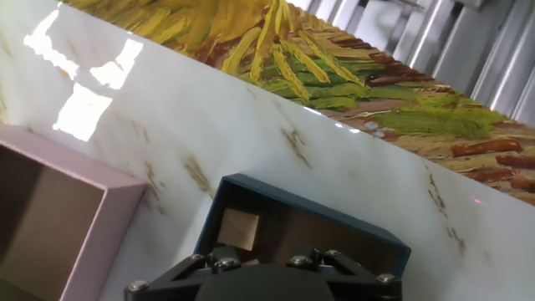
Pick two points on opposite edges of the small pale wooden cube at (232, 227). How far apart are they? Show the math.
Real size ≈ 3.1 cm
Edges: (220, 224), (255, 233)
Apparent size = √((255 − 220)² + (233 − 224)²) = 36 px
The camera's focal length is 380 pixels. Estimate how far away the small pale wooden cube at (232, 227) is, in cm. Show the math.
Depth = focal length × real size / apparent size = 380 × 3.1 / 36 = 32.7 cm
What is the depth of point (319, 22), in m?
0.35
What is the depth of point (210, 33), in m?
0.36
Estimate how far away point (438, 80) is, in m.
0.34
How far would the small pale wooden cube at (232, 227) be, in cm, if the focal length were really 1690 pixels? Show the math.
Depth = focal length × real size / apparent size = 1690 × 3.1 / 36 = 145.5 cm
